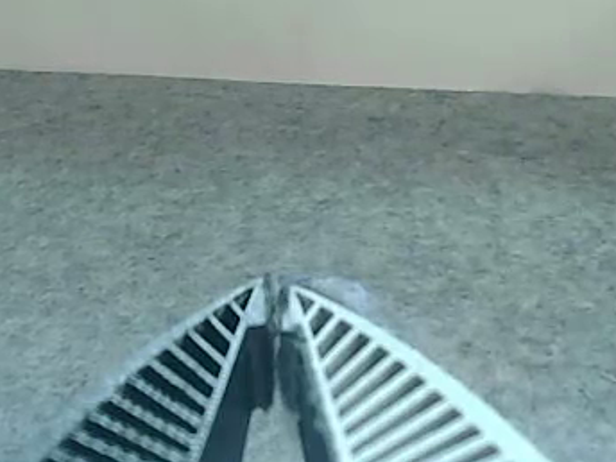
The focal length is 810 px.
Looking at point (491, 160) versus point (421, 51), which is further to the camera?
point (421, 51)

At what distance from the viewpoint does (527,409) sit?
275 millimetres

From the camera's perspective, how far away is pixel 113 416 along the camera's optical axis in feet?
0.328

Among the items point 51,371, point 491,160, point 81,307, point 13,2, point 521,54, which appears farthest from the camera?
point 13,2

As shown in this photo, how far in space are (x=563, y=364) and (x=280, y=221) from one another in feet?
0.455

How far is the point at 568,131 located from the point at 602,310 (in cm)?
13.9

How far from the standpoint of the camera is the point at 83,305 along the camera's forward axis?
32.8cm

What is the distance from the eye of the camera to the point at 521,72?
1.492 feet

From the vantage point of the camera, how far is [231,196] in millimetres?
387

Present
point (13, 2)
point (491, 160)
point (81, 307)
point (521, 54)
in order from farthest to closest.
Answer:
point (13, 2) → point (521, 54) → point (491, 160) → point (81, 307)

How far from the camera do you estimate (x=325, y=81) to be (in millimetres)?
480

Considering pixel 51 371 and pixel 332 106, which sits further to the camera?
pixel 332 106

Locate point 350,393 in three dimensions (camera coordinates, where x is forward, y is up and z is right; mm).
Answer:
(105, -21, 5)

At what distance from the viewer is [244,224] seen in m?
0.368

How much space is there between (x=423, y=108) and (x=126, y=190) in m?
0.171

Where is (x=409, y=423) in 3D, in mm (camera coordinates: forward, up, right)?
(97, -23, 12)

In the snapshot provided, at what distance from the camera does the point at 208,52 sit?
48.3 centimetres

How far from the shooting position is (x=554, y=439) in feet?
0.870

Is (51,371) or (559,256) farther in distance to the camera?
(559,256)

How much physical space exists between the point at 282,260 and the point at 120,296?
0.222ft

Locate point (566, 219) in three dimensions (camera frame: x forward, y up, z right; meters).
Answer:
(0.360, 0.005, 0.115)

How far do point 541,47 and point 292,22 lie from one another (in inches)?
5.58

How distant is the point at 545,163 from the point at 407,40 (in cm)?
11.3
